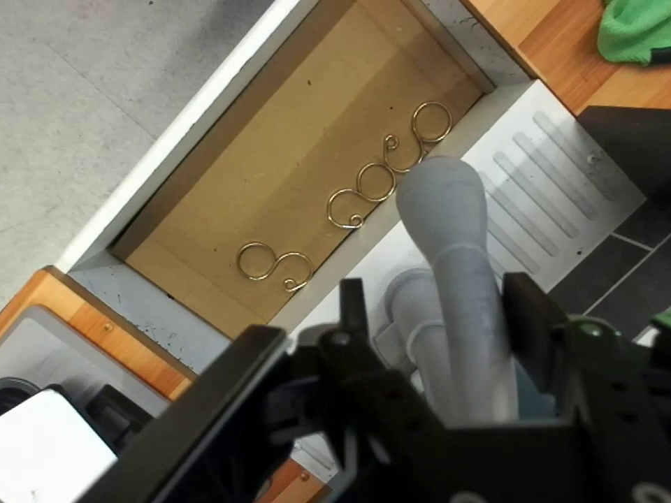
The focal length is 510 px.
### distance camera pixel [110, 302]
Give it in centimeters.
39 centimeters.

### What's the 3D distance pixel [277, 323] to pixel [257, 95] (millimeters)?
192 millimeters.

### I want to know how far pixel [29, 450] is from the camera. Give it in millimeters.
349 millimeters.

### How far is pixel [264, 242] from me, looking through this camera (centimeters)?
46 centimeters.

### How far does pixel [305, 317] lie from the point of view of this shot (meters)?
0.38 meters.

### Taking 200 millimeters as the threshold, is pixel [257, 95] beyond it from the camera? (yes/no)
Yes.

